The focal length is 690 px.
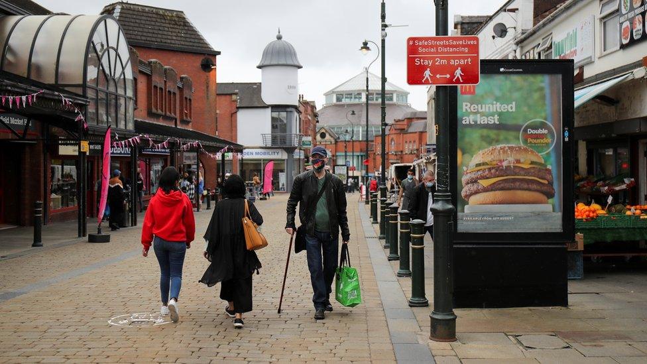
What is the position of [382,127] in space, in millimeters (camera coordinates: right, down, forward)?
(2274, -2083, 26609)

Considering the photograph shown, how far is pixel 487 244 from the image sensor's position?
828cm

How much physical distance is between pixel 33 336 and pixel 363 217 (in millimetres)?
21758

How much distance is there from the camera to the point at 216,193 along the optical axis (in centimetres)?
2691

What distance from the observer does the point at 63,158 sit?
24.6 m

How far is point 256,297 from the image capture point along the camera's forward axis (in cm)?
945

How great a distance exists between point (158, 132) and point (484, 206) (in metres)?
21.4

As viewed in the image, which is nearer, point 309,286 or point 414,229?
point 414,229

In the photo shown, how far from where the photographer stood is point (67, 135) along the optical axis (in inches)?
936

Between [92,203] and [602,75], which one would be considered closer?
[602,75]

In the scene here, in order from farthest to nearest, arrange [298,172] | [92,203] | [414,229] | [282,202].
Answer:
1. [298,172]
2. [282,202]
3. [92,203]
4. [414,229]

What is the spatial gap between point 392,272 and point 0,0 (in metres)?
16.1

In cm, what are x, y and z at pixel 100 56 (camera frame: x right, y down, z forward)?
(-680, -382, 2117)

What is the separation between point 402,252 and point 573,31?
29.6 ft

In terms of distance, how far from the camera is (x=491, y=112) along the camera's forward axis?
8305 mm

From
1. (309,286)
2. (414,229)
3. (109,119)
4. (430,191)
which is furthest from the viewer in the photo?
(109,119)

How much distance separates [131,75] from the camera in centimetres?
2425

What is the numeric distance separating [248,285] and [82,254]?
825cm

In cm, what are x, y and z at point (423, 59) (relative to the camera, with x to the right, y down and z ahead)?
(100, -123, 699)

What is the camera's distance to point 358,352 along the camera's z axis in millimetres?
6496

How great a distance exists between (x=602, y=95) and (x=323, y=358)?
10.1 meters

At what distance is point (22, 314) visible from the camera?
8.30 meters

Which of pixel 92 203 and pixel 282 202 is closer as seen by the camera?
pixel 92 203
